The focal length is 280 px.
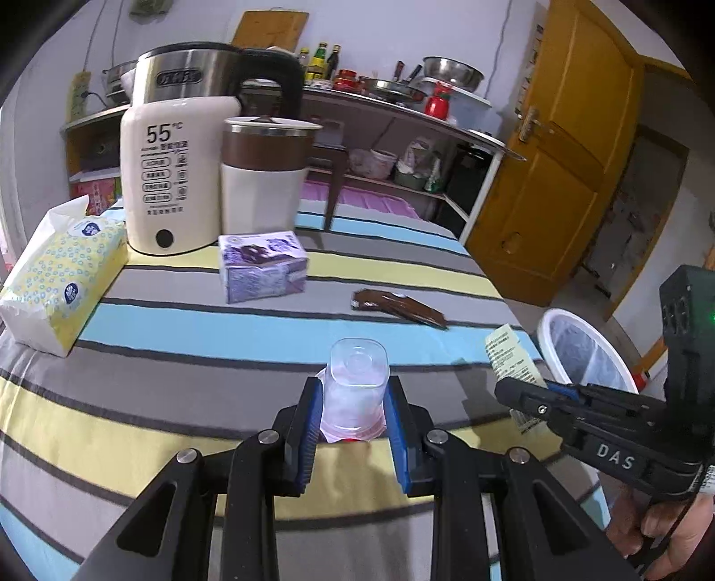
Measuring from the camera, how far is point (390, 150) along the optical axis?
1.146 m

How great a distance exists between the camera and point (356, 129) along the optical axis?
1061mm

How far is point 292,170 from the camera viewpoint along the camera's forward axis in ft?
0.690

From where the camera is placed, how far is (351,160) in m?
1.047

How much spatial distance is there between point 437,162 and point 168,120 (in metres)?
1.144

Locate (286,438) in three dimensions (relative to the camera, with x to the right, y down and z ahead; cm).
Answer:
(-2.2, 4.0, 8.0)

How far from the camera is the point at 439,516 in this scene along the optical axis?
0.052 meters

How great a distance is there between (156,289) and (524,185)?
1329 millimetres

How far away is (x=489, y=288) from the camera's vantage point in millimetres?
340

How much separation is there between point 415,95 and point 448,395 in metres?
0.958

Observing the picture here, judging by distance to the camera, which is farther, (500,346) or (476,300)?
(476,300)

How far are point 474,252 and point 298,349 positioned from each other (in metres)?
1.219

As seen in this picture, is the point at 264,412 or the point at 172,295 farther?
the point at 172,295

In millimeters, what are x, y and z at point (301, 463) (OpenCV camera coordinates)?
(-16, 45, 72)

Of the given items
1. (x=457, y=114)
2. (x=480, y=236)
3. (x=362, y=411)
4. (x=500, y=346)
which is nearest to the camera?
(x=362, y=411)

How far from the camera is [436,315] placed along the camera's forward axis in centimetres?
25.4

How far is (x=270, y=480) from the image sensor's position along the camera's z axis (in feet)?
0.216

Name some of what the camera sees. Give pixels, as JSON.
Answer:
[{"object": "clear plastic cup", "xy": [355, 385]}]
